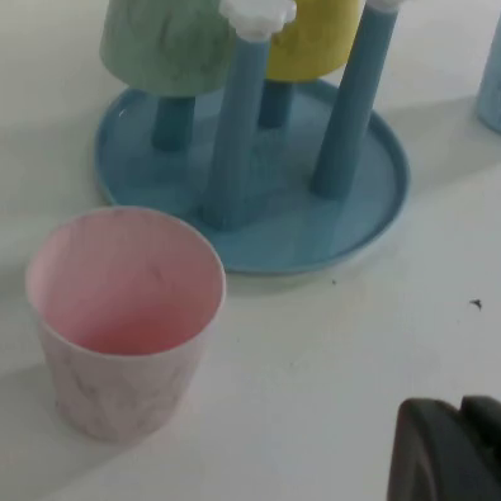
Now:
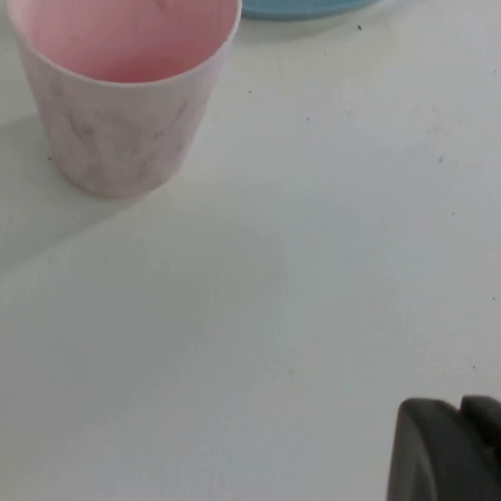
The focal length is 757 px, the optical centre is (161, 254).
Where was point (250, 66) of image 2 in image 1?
[237, 316]
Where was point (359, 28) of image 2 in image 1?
[334, 282]
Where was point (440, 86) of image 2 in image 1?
[407, 335]
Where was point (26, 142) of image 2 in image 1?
[36, 389]
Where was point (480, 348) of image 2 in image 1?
out of view
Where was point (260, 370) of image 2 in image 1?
out of view
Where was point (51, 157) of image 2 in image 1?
[58, 403]
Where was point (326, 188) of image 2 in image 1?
[309, 432]
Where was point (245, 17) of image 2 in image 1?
[231, 271]
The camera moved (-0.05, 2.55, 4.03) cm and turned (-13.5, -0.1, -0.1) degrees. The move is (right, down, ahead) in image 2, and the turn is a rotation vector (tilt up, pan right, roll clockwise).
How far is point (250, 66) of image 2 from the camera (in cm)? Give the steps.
Match in image 1: (237, 316)
Lens distortion: small
Without the rotation = (237, 316) rotated by (13.5, 0.1, 0.1) degrees = (239, 137)
Shift in y = 137 - 66 = 71 px
Pixels from centre = 137 - 254 = -117 px
Depth = (focal length * move down - pixels from centre * move ahead) / shift = (757 * 2.55 - (-117) * 4.03) / 71 = (1930.35 - (-471.51)) / 71 = 2401.86 / 71 = 33.8 cm
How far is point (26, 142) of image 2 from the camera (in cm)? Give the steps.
Match in image 1: (36, 389)
Lens distortion: small
Without the rotation = (36, 389) rotated by (13.5, 0.1, 0.1) degrees = (39, 209)
Shift in y = 209 - 142 = 67 px
Pixels from centre = 209 - 254 = -45 px
Depth = (focal length * move down - pixels from centre * move ahead) / shift = (757 * 2.55 - (-45) * 4.03) / 67 = (1930.35 - (-181.35)) / 67 = 2111.7 / 67 = 31.5 cm
